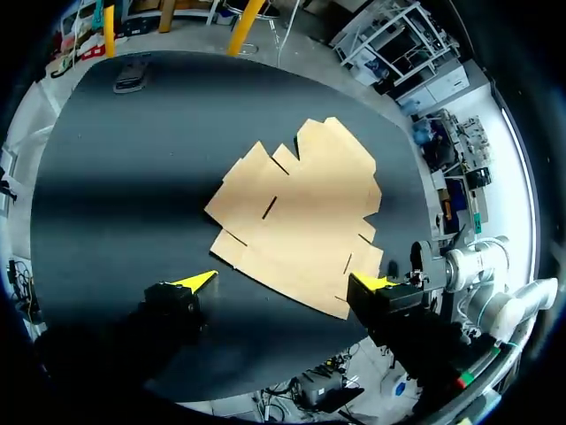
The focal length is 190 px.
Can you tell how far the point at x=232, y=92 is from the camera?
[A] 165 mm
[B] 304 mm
[B]

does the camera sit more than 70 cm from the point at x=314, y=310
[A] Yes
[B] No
[B]

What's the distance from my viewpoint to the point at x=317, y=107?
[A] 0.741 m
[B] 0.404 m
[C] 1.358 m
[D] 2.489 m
[B]

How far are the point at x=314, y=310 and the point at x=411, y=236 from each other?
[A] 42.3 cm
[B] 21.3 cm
[A]

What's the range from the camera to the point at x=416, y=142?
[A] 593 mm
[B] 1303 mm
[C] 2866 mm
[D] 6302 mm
[C]

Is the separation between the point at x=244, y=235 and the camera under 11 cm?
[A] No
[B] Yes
[A]

